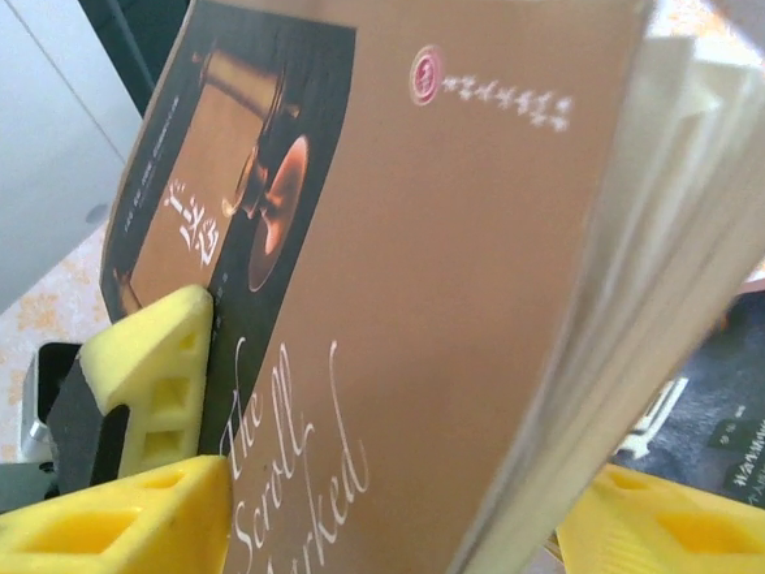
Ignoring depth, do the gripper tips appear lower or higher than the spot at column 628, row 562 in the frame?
higher

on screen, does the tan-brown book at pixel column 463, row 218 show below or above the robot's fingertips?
above

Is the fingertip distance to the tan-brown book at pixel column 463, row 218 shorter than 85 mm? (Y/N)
Y

